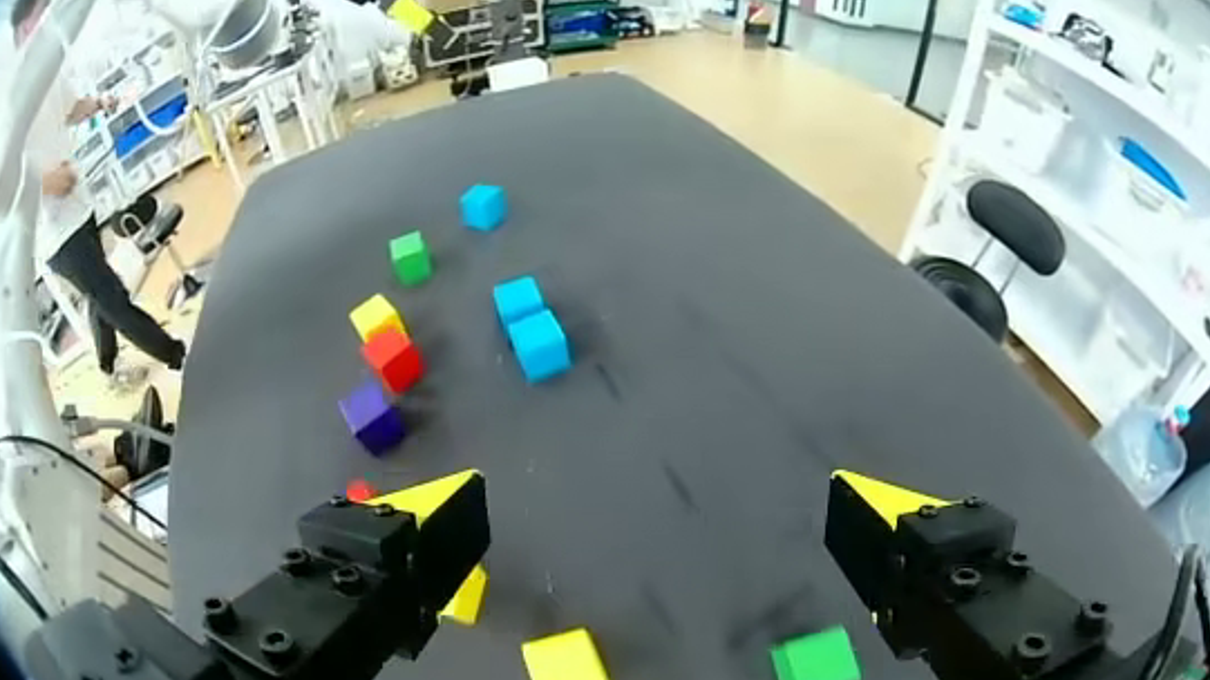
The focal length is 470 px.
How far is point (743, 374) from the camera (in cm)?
31.5
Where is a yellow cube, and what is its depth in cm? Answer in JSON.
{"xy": [562, 663], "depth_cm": 15.7}
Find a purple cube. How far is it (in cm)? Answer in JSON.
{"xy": [370, 412], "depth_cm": 23.8}
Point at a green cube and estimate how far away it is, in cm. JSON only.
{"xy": [817, 665], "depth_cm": 16.0}
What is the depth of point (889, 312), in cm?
36.6
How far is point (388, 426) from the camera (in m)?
0.247
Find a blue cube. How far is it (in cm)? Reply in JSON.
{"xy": [537, 338], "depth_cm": 28.9}
